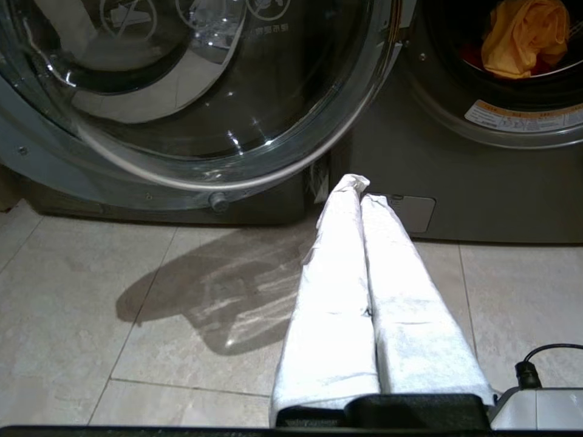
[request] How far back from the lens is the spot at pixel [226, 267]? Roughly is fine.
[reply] Roughly 958 mm from the viewpoint.
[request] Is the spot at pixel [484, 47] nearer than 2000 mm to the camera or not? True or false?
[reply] True
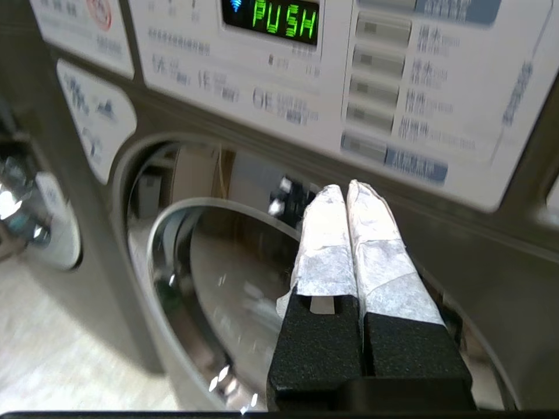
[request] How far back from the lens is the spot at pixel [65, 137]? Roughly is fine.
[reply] Roughly 620 mm from the viewpoint.
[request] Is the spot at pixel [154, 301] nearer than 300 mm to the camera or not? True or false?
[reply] False
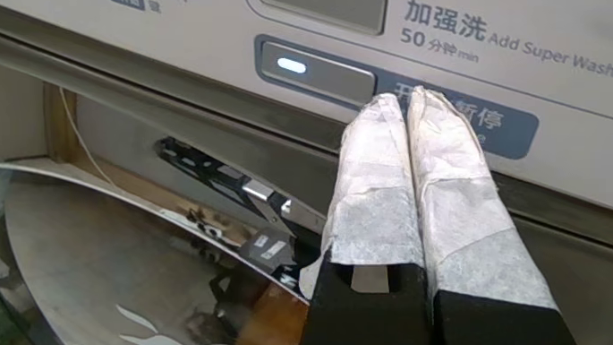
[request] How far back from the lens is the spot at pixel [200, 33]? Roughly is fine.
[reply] Roughly 144 mm from the viewpoint.
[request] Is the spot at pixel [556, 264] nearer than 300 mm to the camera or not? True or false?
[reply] True
